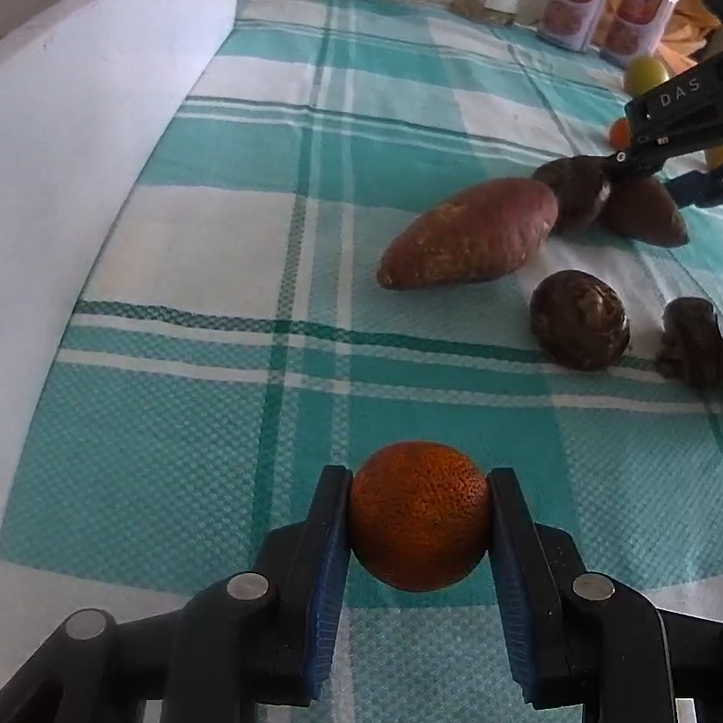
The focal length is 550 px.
Teleop here, how wide is the sweet potato at (x=488, y=227) so I can set the jaws? Report lengths in cm. Round it. Close to 4 centimeters.
The sweet potato at (x=488, y=227) and the small orange at (x=419, y=501): distance? Report lengths in cm. Round it. Best guess: 13 centimeters.
